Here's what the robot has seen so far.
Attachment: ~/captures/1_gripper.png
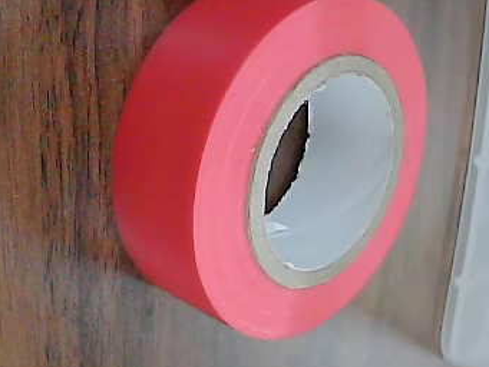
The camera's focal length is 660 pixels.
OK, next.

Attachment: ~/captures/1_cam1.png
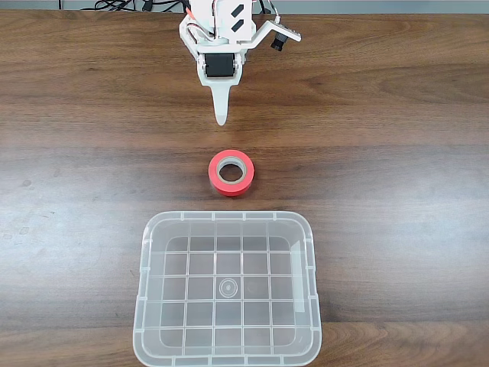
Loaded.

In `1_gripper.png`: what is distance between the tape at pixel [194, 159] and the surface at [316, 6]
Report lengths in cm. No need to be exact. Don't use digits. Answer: Three centimetres
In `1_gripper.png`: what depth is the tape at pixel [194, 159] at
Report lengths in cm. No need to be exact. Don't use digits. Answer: Eleven centimetres
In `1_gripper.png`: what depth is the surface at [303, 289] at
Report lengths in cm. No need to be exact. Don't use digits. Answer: Fourteen centimetres
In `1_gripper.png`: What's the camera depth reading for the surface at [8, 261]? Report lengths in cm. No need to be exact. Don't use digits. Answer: Eleven centimetres
